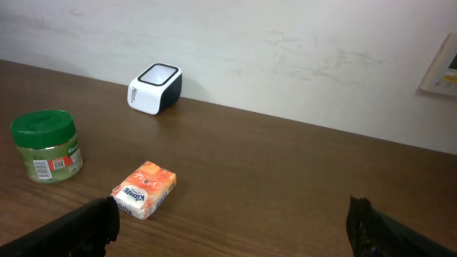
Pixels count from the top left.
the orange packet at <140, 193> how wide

7.4 centimetres.

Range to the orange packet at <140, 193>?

29.2 centimetres.

